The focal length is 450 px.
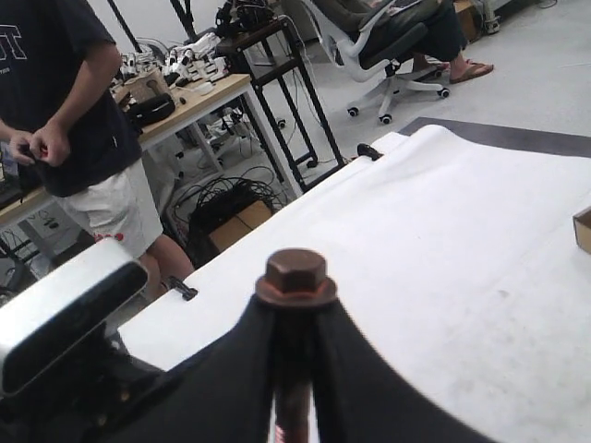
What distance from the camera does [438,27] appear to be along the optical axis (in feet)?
8.686

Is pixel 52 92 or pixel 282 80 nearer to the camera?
pixel 52 92

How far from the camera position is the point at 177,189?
3.036m

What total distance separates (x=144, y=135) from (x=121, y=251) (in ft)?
5.122

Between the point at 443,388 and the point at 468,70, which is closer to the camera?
the point at 443,388

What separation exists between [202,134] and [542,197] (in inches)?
104.95

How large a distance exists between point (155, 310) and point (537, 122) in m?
1.997

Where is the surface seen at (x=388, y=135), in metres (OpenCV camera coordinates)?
(0.181, -0.128, 0.877)

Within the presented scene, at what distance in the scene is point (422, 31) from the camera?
100.90 inches

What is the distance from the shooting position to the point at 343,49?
8.520 feet

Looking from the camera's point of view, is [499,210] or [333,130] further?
[333,130]

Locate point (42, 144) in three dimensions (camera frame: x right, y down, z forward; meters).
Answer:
(-0.666, -0.150, 1.201)

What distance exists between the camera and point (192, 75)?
200.3 centimetres

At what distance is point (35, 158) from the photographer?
122.3cm

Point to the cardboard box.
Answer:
(583,229)

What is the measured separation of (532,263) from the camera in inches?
19.32

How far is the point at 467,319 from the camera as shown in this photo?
463 millimetres

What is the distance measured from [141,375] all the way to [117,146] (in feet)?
3.872
